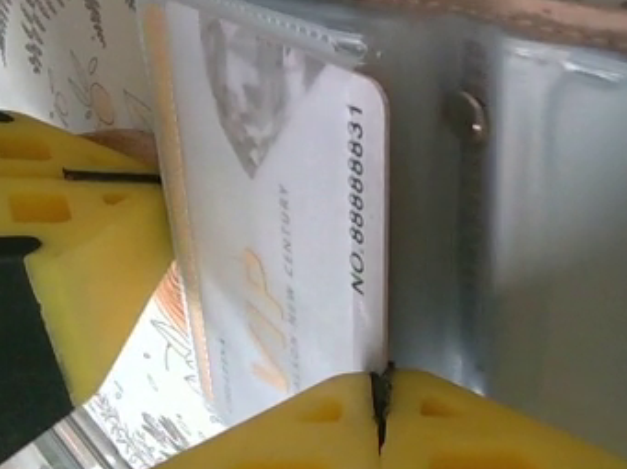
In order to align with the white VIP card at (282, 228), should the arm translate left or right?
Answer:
left
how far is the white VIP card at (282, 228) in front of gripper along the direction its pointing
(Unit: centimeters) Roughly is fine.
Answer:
~2 cm
